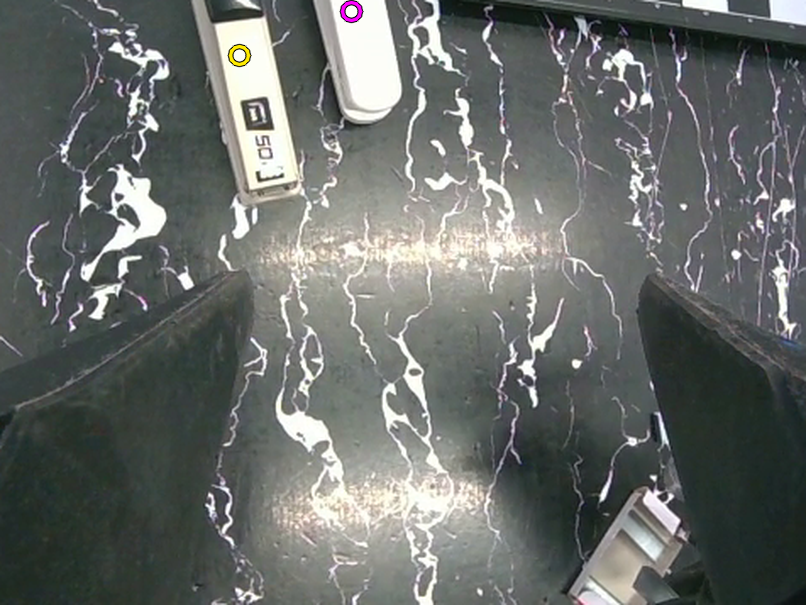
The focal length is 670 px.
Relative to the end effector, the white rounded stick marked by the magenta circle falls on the left.
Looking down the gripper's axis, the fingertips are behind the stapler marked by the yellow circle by 17.7 centimetres.
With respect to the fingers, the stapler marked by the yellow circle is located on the left.
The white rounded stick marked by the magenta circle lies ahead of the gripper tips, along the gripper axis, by 21.5 centimetres.
